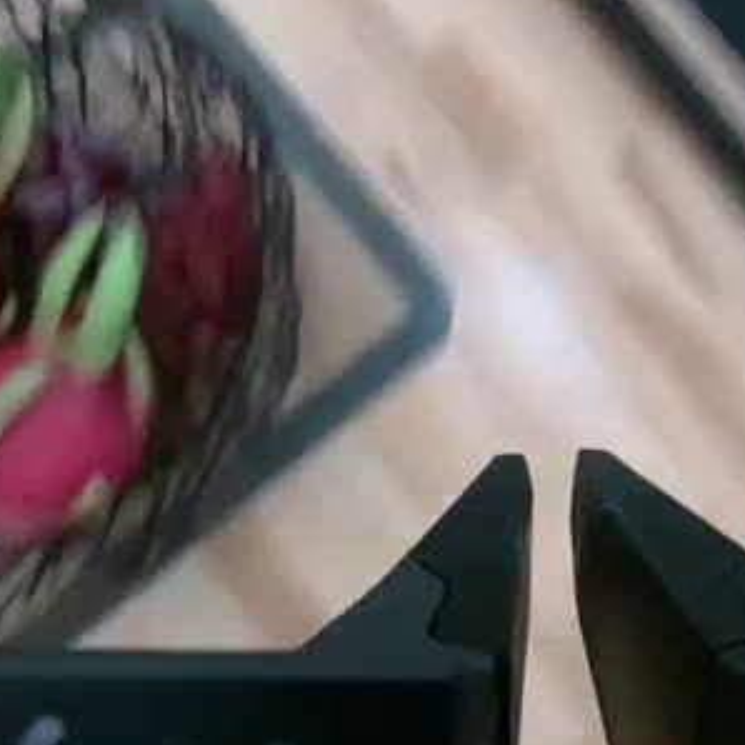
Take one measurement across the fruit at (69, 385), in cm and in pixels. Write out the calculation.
Real size ≈ 7.5 cm
Edges: (12, 336), (144, 451)
Size in the image = √((144 - 12)² + (451 - 336)²) = 175 px
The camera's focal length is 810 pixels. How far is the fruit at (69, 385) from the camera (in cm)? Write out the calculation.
Depth = focal length × real size / size in the image = 810 × 7.5 / 175 = 34.7 cm
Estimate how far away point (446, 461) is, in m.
0.45
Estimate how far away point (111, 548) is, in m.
0.43
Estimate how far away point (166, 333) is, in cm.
40.6
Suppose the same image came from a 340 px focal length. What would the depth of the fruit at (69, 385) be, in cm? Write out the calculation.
Depth = focal length × real size / size in the image = 340 × 7.5 / 175 = 14.6 cm
